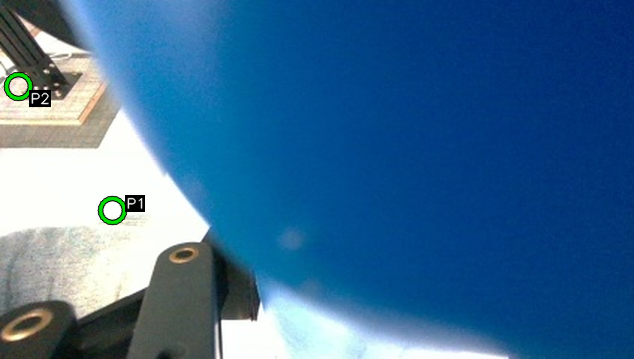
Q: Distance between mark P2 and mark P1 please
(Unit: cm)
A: 89.7cm.
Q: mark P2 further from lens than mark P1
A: Yes.
